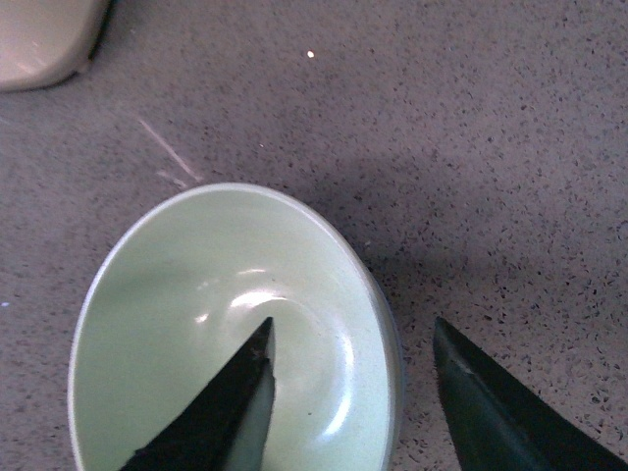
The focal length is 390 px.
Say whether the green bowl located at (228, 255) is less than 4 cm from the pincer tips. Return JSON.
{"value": false}

